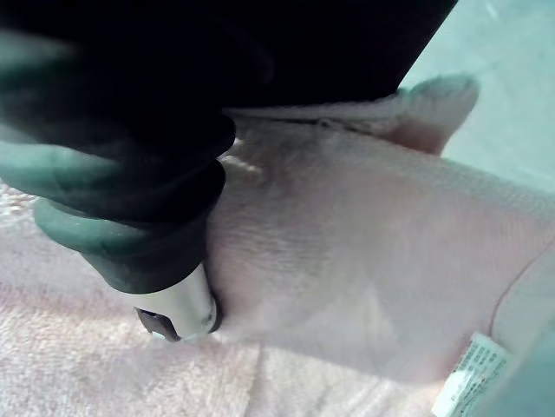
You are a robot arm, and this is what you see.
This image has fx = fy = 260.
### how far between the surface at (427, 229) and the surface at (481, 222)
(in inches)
About 0.9 inches.

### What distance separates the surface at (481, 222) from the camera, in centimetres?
About 10.3 centimetres.

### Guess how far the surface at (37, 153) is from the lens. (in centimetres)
About 4.6 centimetres.

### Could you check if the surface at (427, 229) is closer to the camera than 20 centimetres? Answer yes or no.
Yes.

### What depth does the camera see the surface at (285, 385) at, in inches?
About 5.0 inches.

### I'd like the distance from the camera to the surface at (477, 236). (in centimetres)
About 10.3 centimetres.

